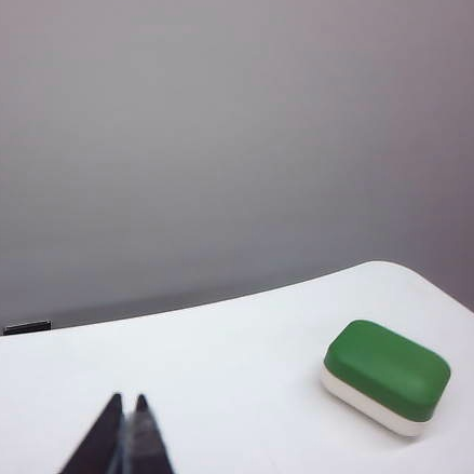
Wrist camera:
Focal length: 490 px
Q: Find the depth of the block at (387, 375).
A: 44.7cm
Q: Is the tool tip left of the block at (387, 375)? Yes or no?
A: yes
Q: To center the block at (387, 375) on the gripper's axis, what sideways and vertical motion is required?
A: 19.9cm right, then 26.3cm down
